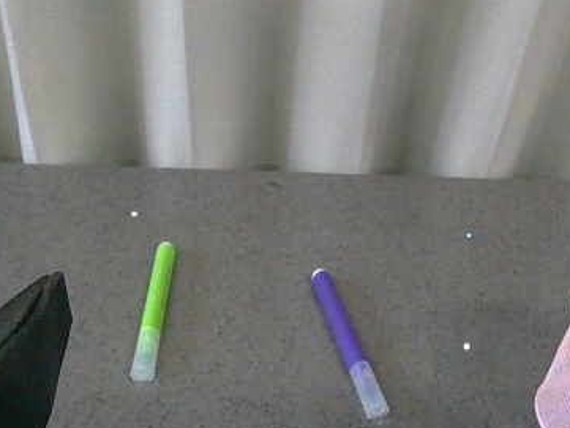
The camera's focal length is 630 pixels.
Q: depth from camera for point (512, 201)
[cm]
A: Point (512, 201) sits about 64.7 centimetres away.
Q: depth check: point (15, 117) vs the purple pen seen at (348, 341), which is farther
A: It would be point (15, 117).
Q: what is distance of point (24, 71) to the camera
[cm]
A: The camera is 57.2 centimetres from point (24, 71).
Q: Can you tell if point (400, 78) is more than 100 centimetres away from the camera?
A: no
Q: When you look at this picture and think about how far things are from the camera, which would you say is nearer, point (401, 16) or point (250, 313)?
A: Point (250, 313), I think.
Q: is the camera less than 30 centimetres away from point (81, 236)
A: no
